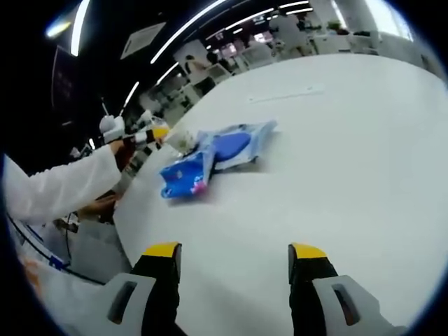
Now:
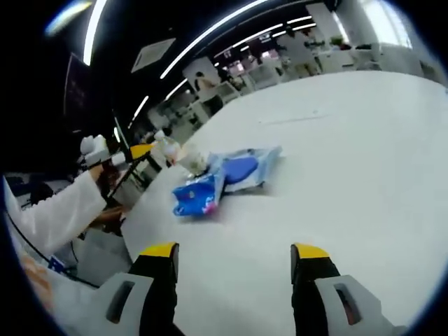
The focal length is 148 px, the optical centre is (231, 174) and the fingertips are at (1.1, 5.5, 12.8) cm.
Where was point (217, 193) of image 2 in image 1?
[205, 171]
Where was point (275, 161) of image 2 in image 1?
[268, 136]
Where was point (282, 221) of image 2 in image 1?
[277, 200]
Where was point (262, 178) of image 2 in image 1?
[254, 153]
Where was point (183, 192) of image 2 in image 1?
[170, 172]
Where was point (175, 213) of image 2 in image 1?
[163, 195]
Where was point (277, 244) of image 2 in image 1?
[272, 226]
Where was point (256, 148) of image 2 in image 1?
[248, 124]
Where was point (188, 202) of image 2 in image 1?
[176, 183]
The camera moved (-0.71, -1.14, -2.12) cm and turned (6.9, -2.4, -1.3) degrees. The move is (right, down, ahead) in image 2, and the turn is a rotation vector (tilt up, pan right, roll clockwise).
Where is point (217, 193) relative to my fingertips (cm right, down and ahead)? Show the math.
Match in image 1: (205, 171)
Lens distortion: small
With the camera's turn undone = (205, 171) rotated by (-6.9, 2.4, 1.3) degrees = (211, 188)
Disparity in x = 211 − 217 = -6 px, too small to triangulate
Depth by eye ≈ 27.7 cm
Right of the camera = (x − centre x) × depth / focal length = (217 − 231) × 27.7 / 148 = -2.6 cm
Down from the camera = (y − centre y) × depth / focal length = (193 − 174) × 27.7 / 148 = 3.6 cm
From the fingertips = (right, down, depth) − fingertips = (-2.6, 3.6, 27.7) − (1.1, 5.5, 12.8) = (-3.7, -1.9, 14.9) cm
Between the fingers? no
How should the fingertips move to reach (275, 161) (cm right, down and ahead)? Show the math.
Match in image 1: (268, 136)
Lens distortion: small
With the camera's turn undone = (268, 136) rotated by (-6.9, 2.4, 1.3) degrees = (274, 155)
Disparity in y = 155 − 161 = -6 px, too small to triangulate
Depth by eye ≈ 30.9 cm
Right of the camera ≈ 9.5 cm
Down from the camera ≈ -2.9 cm
From the fingertips = (right, down, depth) − fingertips = (9.5, -2.9, 30.9) − (1.1, 5.5, 12.8) = (8.4, -8.4, 18.1) cm
Between the fingers? no
